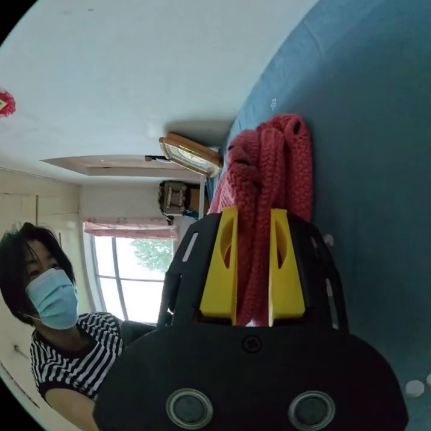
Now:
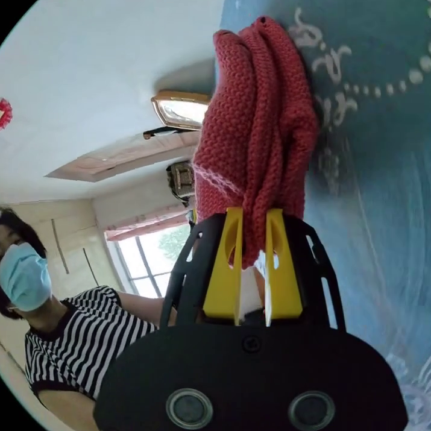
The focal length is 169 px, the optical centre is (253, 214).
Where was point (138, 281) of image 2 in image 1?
[104, 280]
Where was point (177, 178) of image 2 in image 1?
[168, 196]
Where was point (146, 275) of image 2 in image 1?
[113, 276]
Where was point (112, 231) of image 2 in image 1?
[91, 224]
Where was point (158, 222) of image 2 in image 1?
[138, 230]
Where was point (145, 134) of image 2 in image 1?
[147, 157]
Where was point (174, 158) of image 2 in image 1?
[170, 177]
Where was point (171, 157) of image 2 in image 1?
[167, 175]
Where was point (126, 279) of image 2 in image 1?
[93, 274]
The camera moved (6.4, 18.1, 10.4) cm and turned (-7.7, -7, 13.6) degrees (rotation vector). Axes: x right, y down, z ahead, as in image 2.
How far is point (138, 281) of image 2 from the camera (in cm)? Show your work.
Match in image 1: (104, 280)
Lens distortion: too large to triangulate
Depth by eye ≈ 288.0 cm
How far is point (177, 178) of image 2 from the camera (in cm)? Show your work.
Match in image 1: (168, 196)
Lens distortion: too large to triangulate
Depth by eye ≈ 195.3 cm
